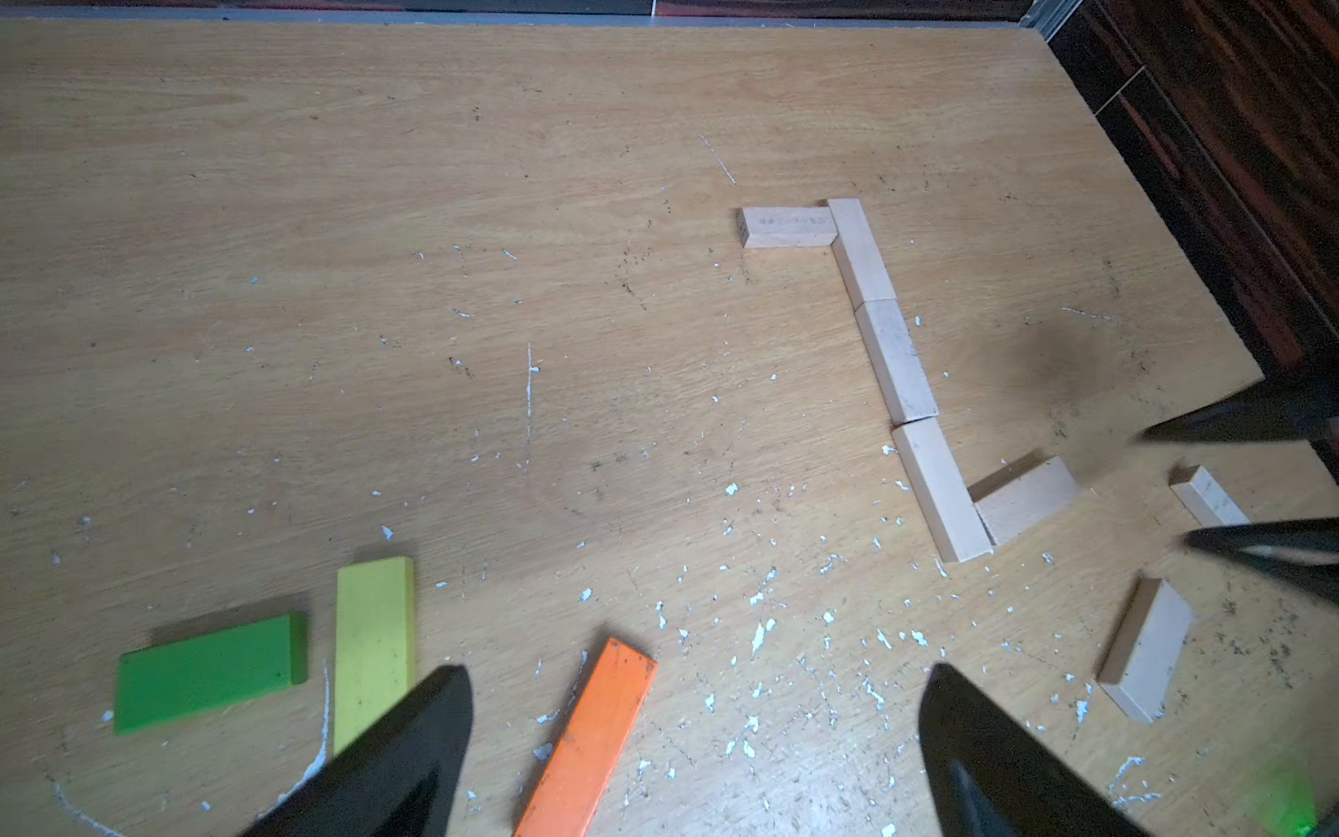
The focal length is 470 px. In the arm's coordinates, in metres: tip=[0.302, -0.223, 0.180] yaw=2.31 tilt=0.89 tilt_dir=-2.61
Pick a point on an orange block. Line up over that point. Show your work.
Orange block: pixel (560, 812)
Spot straight below the gripper: (609, 653)
Error right in the picture ~ -0.019 m
Error up in the picture ~ -0.061 m
Picture right, in the arm's axes = (cos(yaw), sin(yaw)) = (cos(2.31), sin(2.31)) = (-0.674, 0.739)
Picture up, in the arm's axes = (-sin(yaw), cos(yaw)) = (-0.739, -0.674)
Move = error right * picture right + error up * picture up = -0.019 * (-0.674, 0.739) + (-0.061) * (-0.739, -0.674) = (0.058, 0.027) m
Goal = tip + move = (0.302, -0.223) + (0.058, 0.027) = (0.360, -0.196) m
Length of the move = sqrt(0.058**2 + 0.027**2) = 0.064 m
Lined up to begin with (within 0.02 m)? 0.064 >= 0.02, so no
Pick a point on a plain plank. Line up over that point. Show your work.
Plain plank: pixel (1155, 626)
Spot straight below the gripper: (609, 653)
Error right in the picture ~ 0.365 m
Error up in the picture ~ 0.011 m
Picture right, in the arm's axes = (cos(yaw), sin(yaw)) = (cos(2.31), sin(2.31)) = (-0.674, 0.739)
Picture up, in the arm's axes = (-sin(yaw), cos(yaw)) = (-0.739, -0.674)
Move = error right * picture right + error up * picture up = 0.365 * (-0.674, 0.739) + 0.011 * (-0.739, -0.674) = (-0.254, 0.262) m
Goal = tip + move = (0.302, -0.223) + (-0.254, 0.262) = (0.048, 0.039) m
Length of the move = sqrt((-0.254)**2 + 0.262**2) = 0.365 m
Lined up to begin with (within 0.02 m)? 0.365 >= 0.02, so no
